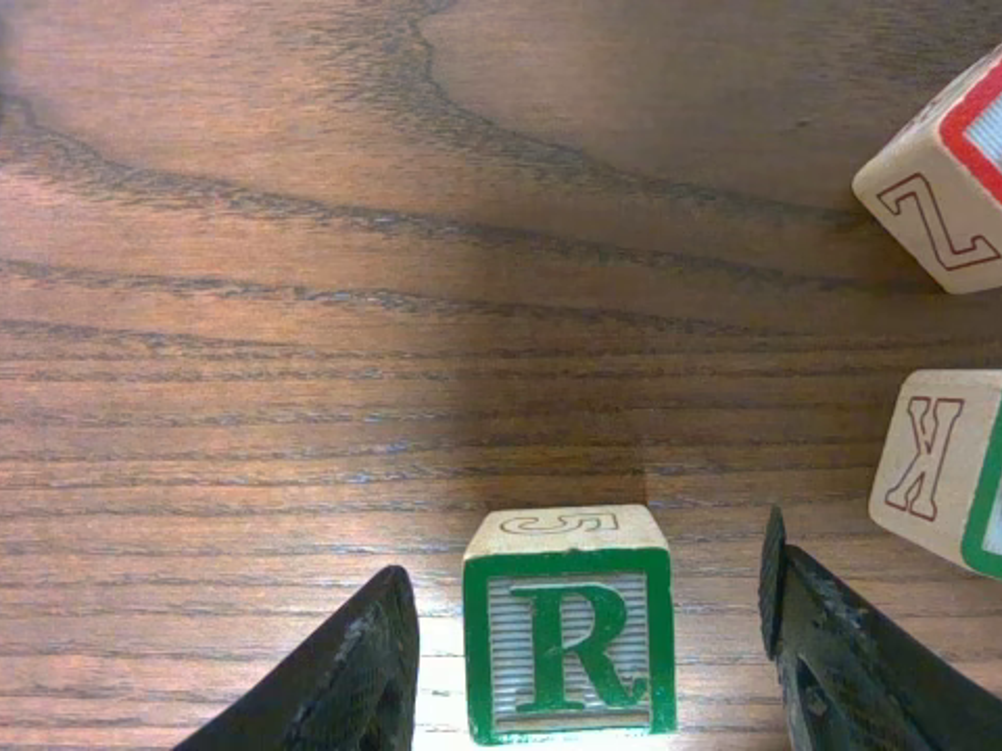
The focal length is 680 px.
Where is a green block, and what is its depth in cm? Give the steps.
Location: (566, 570)
Edges: (466, 629), (670, 618)
Size in the image = √((670 - 466)² + (629 - 618)²) = 204 px
Actual size ≈ 2.9 cm
Distance from the camera = focal length × actual size / size in the image = 680 × 2.9 / 204 = 9.7 cm
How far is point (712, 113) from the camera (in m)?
0.129
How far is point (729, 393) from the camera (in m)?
0.128
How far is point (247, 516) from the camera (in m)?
0.126
